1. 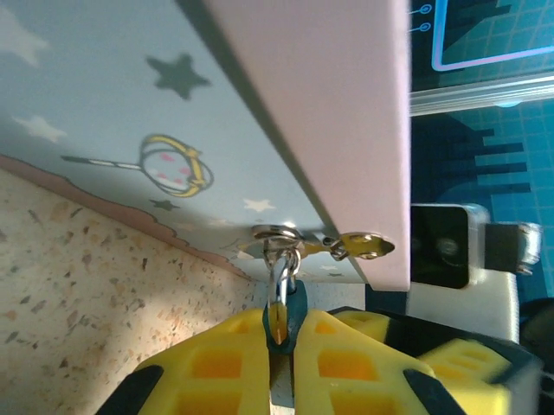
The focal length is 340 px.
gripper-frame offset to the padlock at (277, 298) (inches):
left: 0.0, up: 0.7, back: 0.2
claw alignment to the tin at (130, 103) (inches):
left: 0.9, up: 2.5
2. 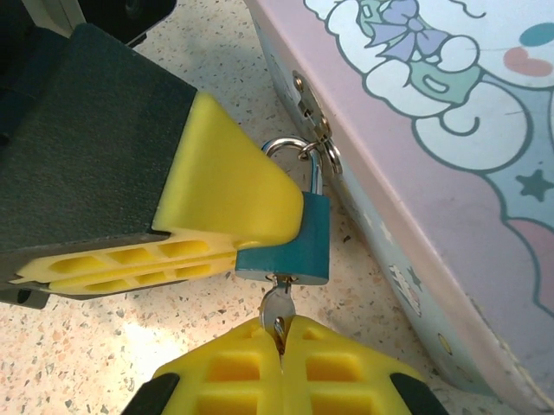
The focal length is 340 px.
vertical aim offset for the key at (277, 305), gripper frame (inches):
up: 0.4
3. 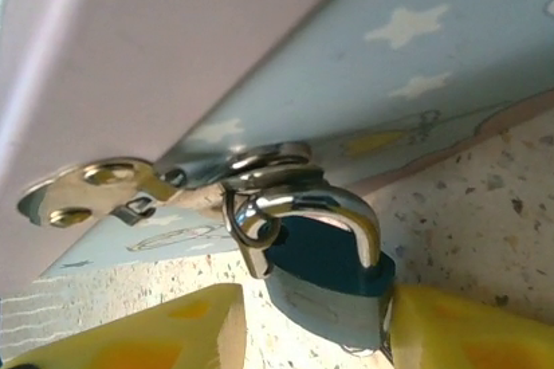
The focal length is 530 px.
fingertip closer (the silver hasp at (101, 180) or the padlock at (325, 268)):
padlock
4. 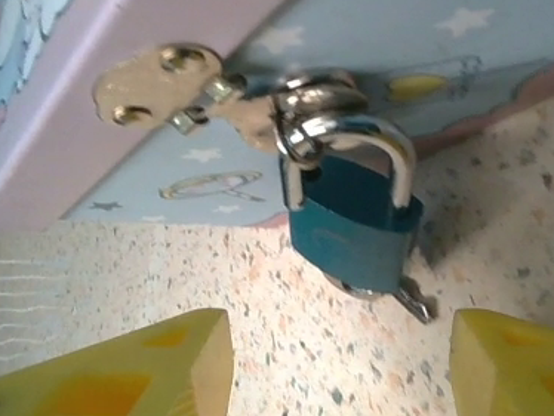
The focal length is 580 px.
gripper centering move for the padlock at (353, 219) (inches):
right: 0.1, up: 0.8
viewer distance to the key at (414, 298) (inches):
4.7
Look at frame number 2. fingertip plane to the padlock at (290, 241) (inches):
0.4
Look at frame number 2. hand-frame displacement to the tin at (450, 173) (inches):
right: 1.3, up: 2.0, back: 0.2
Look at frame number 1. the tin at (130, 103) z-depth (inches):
1.9
